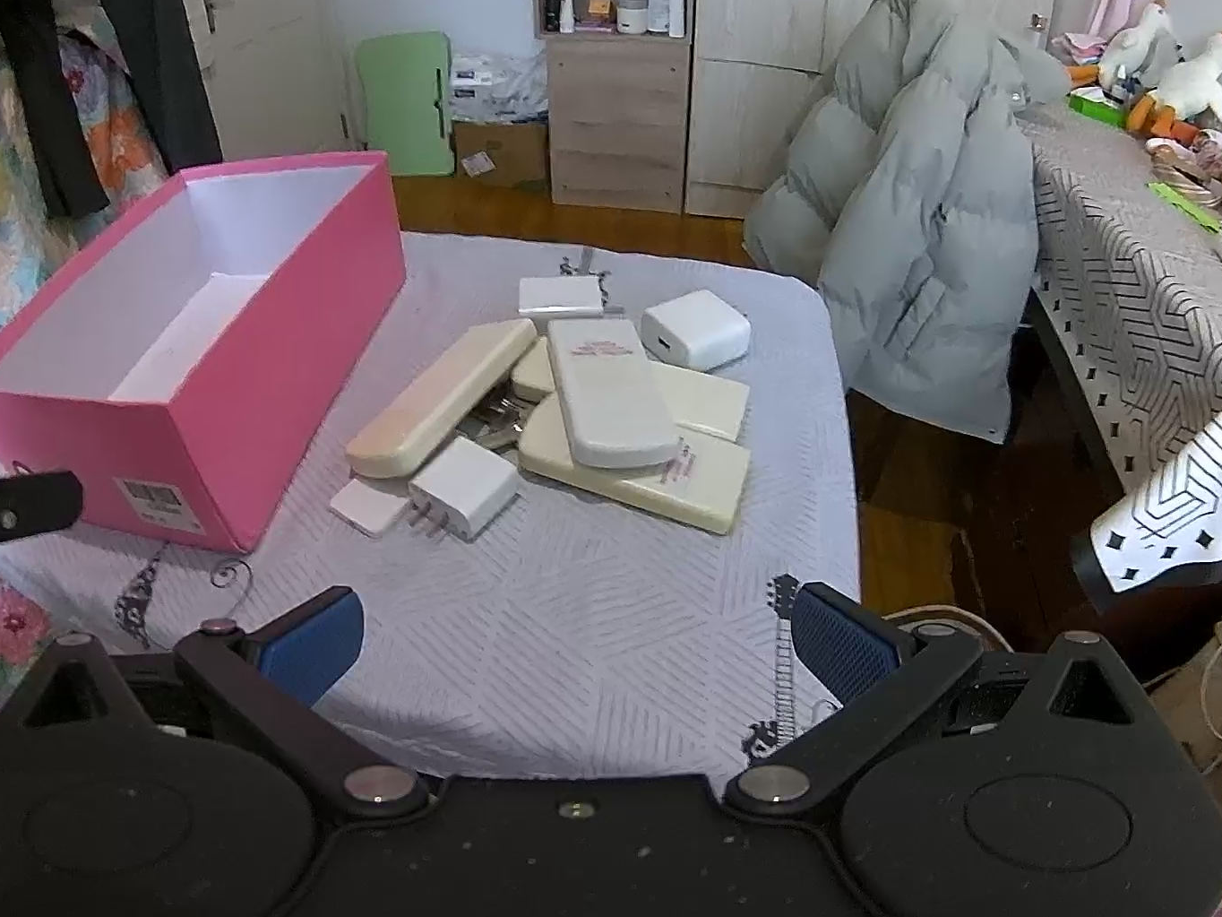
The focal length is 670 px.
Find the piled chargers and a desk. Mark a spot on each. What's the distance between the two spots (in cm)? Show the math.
Piled chargers: pixel (575, 410), depth ≈ 35.5 cm
Desk: pixel (584, 625), depth ≈ 30.4 cm
Difference in the image plane ≈ 10.2 cm
Depth difference = 35.5 - 30.4 = 5.1 cm
Distance = √(difference in the image plane² + depth difference²) = √(10.2² + 5.1²) = 11.4 cm
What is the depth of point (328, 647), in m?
0.11
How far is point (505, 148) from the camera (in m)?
2.25
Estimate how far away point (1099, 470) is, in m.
0.59
